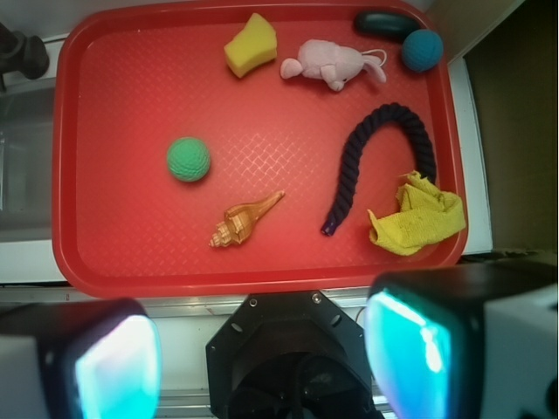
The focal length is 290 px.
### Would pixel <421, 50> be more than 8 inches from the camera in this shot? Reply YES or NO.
YES.

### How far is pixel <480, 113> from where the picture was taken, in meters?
Approximately 0.305 meters.

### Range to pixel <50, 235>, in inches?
Approximately 11.5 inches.

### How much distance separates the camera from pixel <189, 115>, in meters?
Approximately 0.291 meters.

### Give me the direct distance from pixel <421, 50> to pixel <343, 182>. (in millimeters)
Approximately 152 millimeters.

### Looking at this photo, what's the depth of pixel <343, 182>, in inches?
Approximately 11.2 inches.

